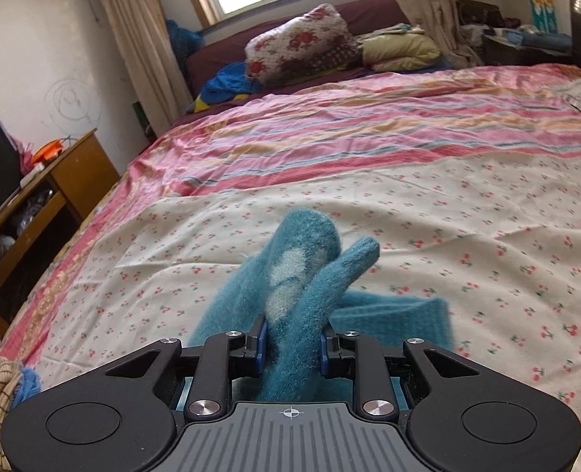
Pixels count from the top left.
How far apart, point to point, are the spot at x=406, y=118 and the bed at pixel x=451, y=221? Answer in cm. Answer in JSON.
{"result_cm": 35}
Distance from camera: which is greater, the spot at x=378, y=393 or the bed at pixel x=451, y=221? Answer in JSON.
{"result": "bed at pixel x=451, y=221"}
Out of the spot at x=406, y=118 and the spot at x=524, y=199, which is closer in? Answer in JSON.
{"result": "spot at x=524, y=199"}
Camera-to-spot at x=195, y=121 range? Answer in cm. Answer in JSON.
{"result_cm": 122}
Give me the depth of the spot at x=495, y=138. Answer in cm. Answer in JSON.
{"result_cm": 46}
Let me know the depth of the spot at x=424, y=471. Answer in cm. Answer in JSON.
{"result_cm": 4}
Where along the depth axis is the spot at x=289, y=350, counting from the camera? Answer in cm. Answer in JSON.
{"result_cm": 12}
